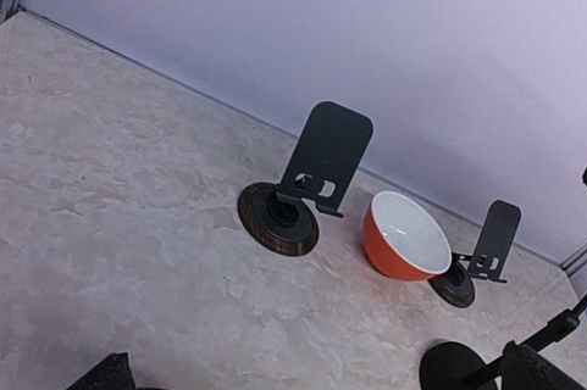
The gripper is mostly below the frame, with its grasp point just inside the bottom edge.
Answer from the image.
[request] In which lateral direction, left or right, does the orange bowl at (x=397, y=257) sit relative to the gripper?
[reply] right
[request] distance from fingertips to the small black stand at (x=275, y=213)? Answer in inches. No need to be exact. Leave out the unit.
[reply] 13
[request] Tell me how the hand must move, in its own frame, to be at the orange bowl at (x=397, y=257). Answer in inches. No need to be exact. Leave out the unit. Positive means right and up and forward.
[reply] [3, -7, 11]
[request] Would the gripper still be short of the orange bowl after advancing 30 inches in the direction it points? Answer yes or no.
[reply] No
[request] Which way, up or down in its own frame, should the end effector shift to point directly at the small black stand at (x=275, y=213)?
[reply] down
